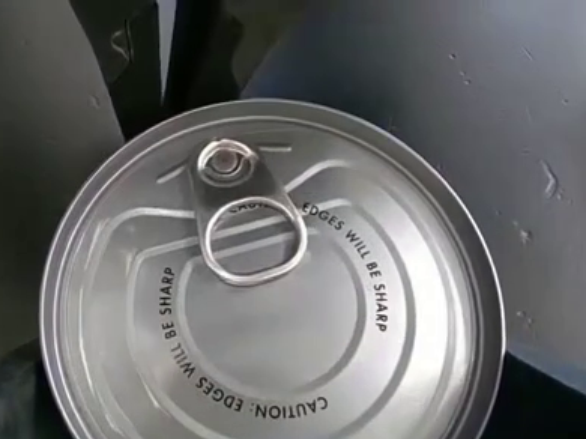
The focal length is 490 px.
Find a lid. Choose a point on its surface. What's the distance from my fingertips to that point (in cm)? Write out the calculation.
Where the fingertips would meet: at (276, 351), depth ≈ 10.9 cm
Lid: at (272, 325), depth ≈ 8.8 cm
Ahead = object depth - fingertip depth = 8.8 - 10.9 = -2.1 cm
Right of the fingertips ≈ -0.3 cm
Down from the fingertips ≈ -0.8 cm
Straight-line distance = sqrt(ahead^2 + right^2 + down^2) = sqrt((-2.1)^2 + (-0.3)^2 + (-0.8)^2) = 2.3 cm
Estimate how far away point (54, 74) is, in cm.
14.6
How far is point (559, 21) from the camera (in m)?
0.164
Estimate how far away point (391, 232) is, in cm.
9.1
